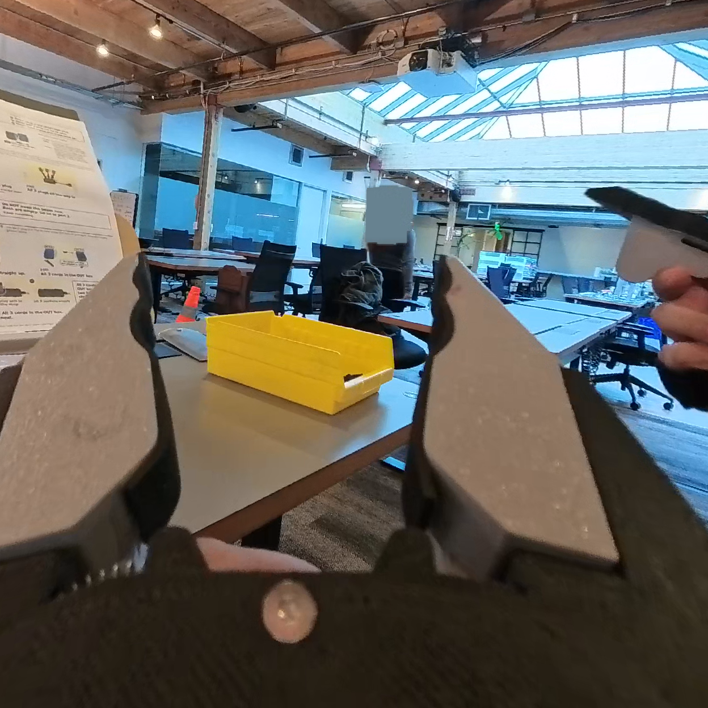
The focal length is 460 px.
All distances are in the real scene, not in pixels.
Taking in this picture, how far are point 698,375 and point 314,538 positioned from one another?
61.00 inches

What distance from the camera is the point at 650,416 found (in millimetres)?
3948

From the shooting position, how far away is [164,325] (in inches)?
44.04

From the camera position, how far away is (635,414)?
3993 mm

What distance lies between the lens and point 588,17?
12.152 ft

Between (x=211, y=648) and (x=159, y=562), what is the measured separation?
1.3cm

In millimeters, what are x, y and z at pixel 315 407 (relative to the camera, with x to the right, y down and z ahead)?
(-69, 77, 731)

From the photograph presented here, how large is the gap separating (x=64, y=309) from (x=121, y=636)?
0.706 m

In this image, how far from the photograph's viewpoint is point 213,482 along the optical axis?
0.483 m

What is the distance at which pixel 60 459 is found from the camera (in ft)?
0.222

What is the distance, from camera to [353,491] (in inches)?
80.55

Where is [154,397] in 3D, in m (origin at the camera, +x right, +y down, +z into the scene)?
(-0.036, 0.007, 0.079)

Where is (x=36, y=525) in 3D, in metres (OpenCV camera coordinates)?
(-0.043, 0.023, 0.060)

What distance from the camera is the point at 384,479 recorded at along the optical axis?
2.200 metres

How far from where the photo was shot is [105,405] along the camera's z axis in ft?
0.249
